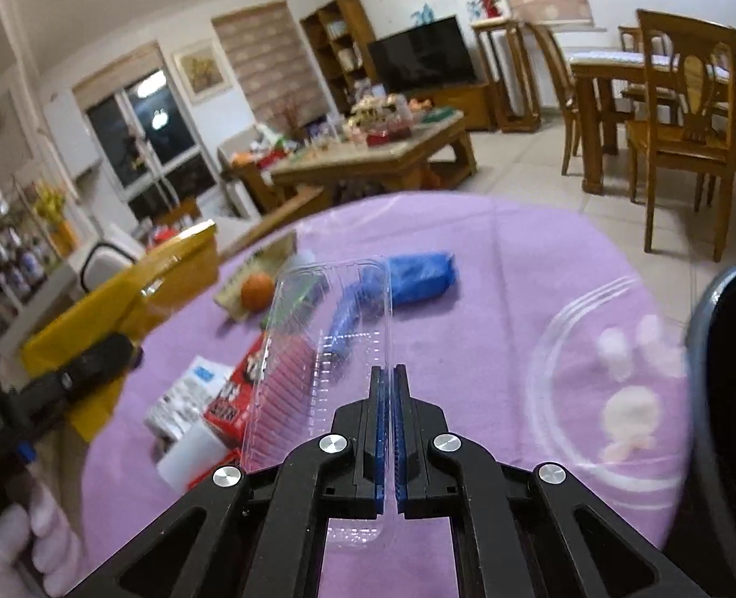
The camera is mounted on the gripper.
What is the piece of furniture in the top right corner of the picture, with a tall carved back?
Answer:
A wooden dining chair
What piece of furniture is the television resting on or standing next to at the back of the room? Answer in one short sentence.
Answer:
The television is by a low wooden cabinet.
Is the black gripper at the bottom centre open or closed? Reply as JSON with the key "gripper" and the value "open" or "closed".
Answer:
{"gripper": "closed"}
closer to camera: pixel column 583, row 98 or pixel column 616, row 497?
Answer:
Pretty sure it's pixel column 616, row 497.
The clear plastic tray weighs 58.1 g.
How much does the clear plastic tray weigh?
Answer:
58.1 g
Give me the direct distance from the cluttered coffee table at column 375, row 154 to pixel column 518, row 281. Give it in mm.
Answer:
It's about 1709 millimeters.
